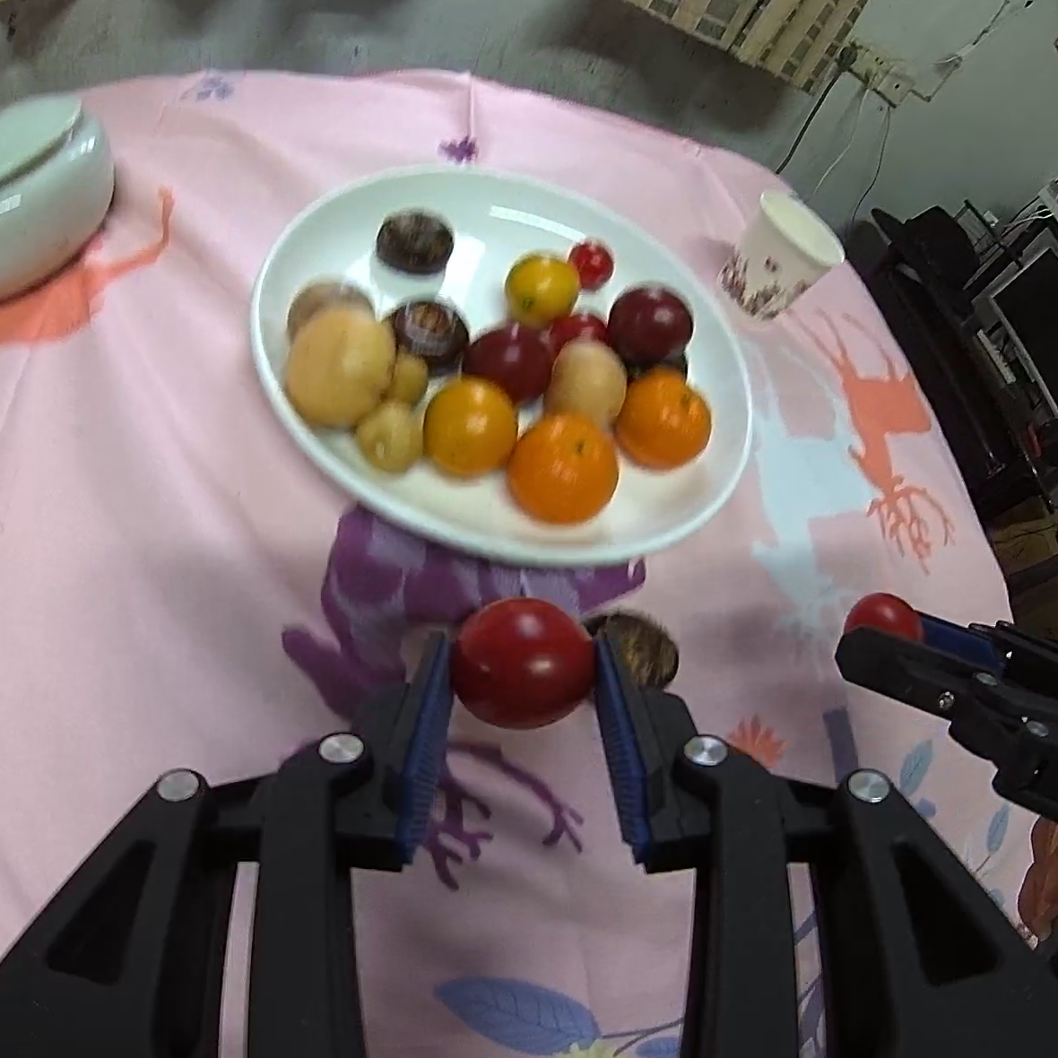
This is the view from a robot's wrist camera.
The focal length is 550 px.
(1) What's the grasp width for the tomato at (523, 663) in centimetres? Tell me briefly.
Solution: It measures about 3.1cm.
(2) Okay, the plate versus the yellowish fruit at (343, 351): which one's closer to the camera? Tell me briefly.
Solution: Pretty sure it's the yellowish fruit.
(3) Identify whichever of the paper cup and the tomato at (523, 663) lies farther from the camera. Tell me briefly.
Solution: The more distant is the paper cup.
